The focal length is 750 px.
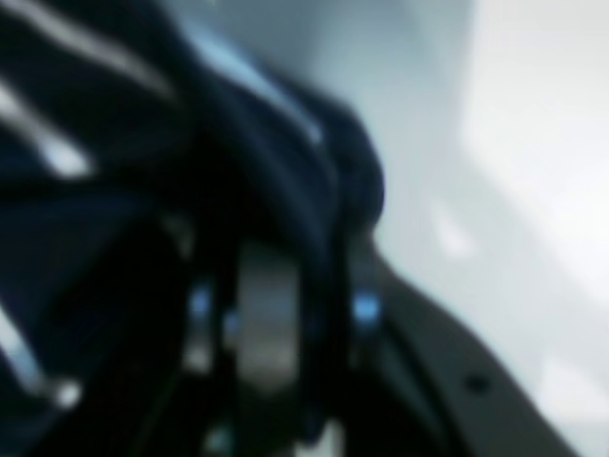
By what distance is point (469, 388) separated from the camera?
0.08 metres

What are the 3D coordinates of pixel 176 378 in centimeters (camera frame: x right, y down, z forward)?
(-1.4, 1.7, 8.3)

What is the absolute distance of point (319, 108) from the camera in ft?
0.36

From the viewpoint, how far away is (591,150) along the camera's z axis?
0.379 feet

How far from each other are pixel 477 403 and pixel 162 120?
0.06 m

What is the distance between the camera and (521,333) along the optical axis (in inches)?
5.10

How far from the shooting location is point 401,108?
0.372 ft

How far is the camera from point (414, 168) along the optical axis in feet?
0.38

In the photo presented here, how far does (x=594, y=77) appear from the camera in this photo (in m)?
0.11

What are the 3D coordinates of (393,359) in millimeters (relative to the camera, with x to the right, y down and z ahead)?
(10, 15, 86)

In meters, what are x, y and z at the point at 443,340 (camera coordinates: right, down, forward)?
(0.017, 0.013, 0.088)

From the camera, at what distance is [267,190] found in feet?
0.35

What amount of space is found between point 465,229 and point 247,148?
0.04 m

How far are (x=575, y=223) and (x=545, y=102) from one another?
0.067ft

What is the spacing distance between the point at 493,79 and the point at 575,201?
0.078ft

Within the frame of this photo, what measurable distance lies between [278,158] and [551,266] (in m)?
0.05

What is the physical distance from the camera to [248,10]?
4.28 inches

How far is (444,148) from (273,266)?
3.5 cm
